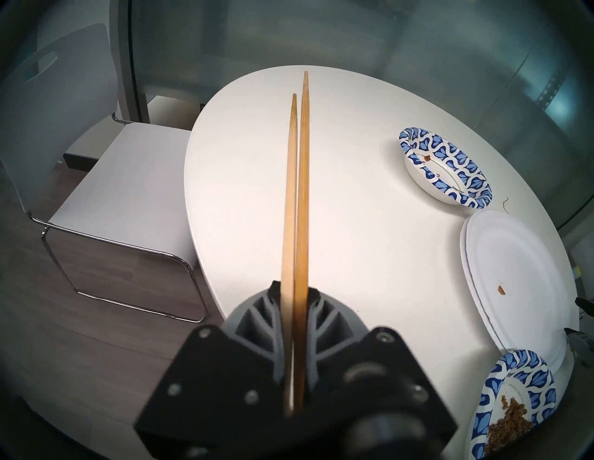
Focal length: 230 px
Which is nearer to the camera, would you say: the spot at pixel (115, 155) or the spot at pixel (390, 185)? spot at pixel (390, 185)
How far away does the spot at pixel (224, 44) sit from the point where this was shot (millimetres)? Leave out the unit. 675
How much further away from here is the spot at pixel (156, 330) than the spot at pixel (317, 233) (millimetres)? Leave out the unit. 529
Which one is farther, camera-wise: the spot at pixel (424, 246) or the spot at pixel (352, 284)? spot at pixel (424, 246)
In three-dimensional space, how far apart are the spot at pixel (424, 246) and the spot at pixel (317, 233) (millimetres)? Leave out the unit. 141
